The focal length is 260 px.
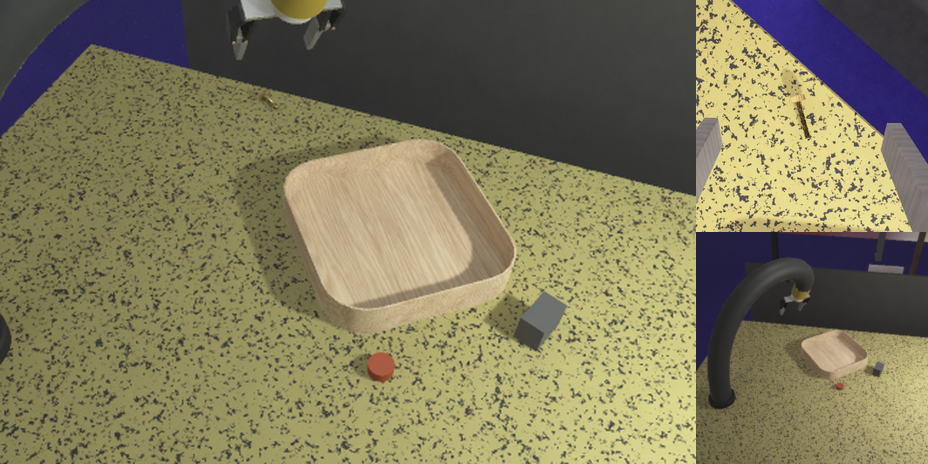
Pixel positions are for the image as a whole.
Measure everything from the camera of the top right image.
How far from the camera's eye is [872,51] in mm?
976

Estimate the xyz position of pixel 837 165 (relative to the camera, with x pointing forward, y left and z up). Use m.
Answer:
(0.241, -0.024, -0.046)

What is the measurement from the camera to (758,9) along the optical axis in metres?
0.982

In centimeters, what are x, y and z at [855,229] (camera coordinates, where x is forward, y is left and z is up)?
(24.1, -4.0, -10.6)

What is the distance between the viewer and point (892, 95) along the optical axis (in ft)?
3.201

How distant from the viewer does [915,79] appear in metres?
0.922

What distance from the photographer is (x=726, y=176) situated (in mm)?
243

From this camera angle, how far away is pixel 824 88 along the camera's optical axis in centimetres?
24.1

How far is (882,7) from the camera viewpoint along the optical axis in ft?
2.244

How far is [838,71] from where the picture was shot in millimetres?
978

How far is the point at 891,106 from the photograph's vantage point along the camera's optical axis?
3.201ft

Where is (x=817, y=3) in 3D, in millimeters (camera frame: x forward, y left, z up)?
(979, -20, 423)
